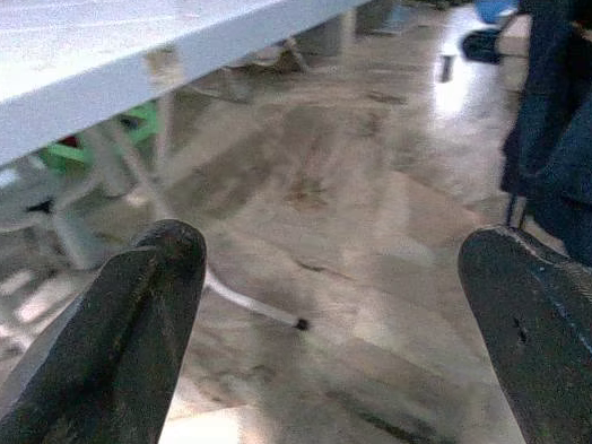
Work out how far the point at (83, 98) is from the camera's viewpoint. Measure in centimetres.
36.9 cm
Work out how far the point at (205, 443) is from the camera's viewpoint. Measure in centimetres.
84.3 cm
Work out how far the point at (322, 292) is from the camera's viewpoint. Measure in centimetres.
107.4 cm
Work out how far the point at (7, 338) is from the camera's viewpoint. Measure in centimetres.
95.1 cm
